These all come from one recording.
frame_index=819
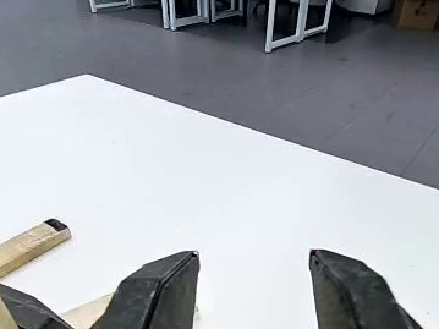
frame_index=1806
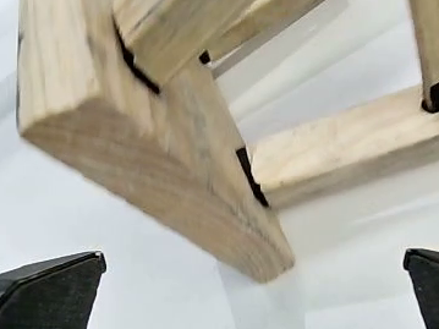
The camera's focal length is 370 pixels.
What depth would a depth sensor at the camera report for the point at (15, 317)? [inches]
The point at (15, 317) sits about 2.6 inches away.
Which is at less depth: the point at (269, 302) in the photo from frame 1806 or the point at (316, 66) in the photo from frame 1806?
The point at (269, 302) in the photo from frame 1806 is closest.
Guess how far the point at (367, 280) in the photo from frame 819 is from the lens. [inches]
I'd say 2.7 inches.
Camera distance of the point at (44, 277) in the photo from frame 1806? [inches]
The camera is 3.0 inches from the point at (44, 277) in the photo from frame 1806.
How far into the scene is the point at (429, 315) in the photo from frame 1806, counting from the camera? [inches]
3.2 inches or so.
